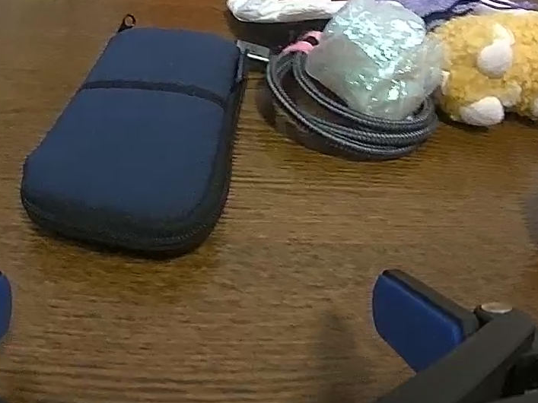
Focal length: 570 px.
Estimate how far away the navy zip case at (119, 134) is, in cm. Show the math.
Real size ≈ 6.9 cm
Edge pixels: (53, 123), (232, 155)
Size in the image = √((232 - 53)² + (155 - 123)²) = 182 px
Distance from the camera = focal length × real size / size in the image = 570 × 6.9 / 182 = 21.6 cm
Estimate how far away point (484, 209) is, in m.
0.223
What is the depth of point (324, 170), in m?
0.241
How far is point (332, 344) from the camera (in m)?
0.166
